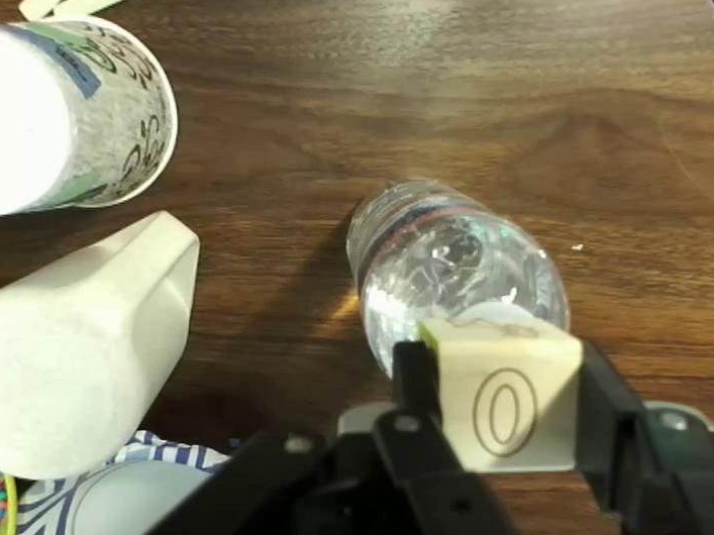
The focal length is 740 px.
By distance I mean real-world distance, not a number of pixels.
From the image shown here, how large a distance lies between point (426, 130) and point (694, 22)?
5.51 inches

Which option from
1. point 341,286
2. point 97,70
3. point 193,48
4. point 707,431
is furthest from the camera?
point 341,286

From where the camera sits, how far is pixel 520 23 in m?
0.361

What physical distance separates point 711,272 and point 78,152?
315 millimetres

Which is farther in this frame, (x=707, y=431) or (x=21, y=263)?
(x=21, y=263)

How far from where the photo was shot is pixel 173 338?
34.9 cm

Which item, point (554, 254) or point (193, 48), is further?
point (554, 254)

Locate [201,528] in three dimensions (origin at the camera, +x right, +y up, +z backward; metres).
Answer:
(-0.021, -0.035, -0.099)

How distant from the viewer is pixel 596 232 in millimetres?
384

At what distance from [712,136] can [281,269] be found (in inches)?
9.01

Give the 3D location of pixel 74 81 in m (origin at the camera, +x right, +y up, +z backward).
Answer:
(-0.098, 0.065, -0.262)

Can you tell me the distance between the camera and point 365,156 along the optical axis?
1.218ft

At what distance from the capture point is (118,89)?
0.978 feet

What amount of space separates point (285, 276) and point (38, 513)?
17.0 cm

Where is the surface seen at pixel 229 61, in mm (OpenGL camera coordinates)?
(-61, 98, -359)

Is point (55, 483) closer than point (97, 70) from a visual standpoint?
No

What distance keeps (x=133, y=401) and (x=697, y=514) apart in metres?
0.239

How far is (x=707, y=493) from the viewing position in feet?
0.320

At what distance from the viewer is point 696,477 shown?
0.102 meters

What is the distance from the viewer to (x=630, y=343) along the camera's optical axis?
397 mm

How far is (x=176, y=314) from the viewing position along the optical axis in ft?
1.153

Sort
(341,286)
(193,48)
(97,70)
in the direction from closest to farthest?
(97,70) < (193,48) < (341,286)
